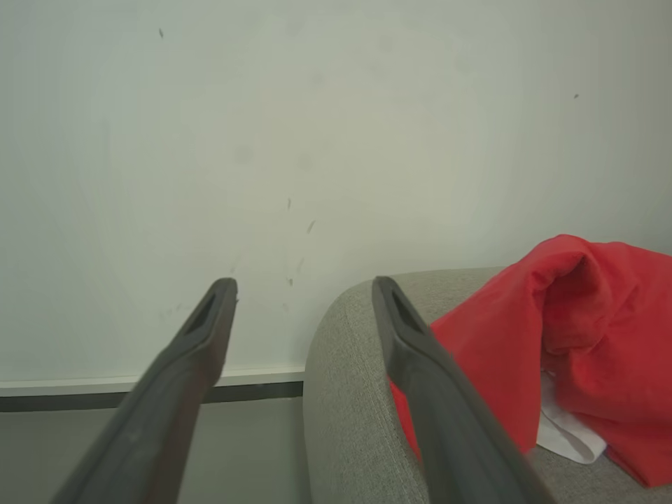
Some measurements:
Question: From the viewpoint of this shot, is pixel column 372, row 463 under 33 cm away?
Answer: yes

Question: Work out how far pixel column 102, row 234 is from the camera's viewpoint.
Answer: It's roughly 45.1 cm from the lens.

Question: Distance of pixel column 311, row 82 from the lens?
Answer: 43.0 cm, roughly.

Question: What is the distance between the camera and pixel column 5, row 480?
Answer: Somewhere near 42.2 cm.

